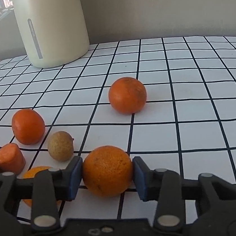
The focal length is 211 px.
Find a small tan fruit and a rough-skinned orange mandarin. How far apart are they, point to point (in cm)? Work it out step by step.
Small tan fruit: at (60, 146), depth ≈ 18.1 cm
Rough-skinned orange mandarin: at (107, 170), depth ≈ 12.3 cm
Difference across the image ≈ 4.2 cm
Depth difference = 18.1 - 12.3 = 5.8 cm
Distance = √(difference across the image² + depth difference²) = √(4.2² + 5.8²) = 7.2 cm
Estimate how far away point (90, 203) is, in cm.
15.2
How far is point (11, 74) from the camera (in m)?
0.408
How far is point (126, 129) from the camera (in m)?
0.215
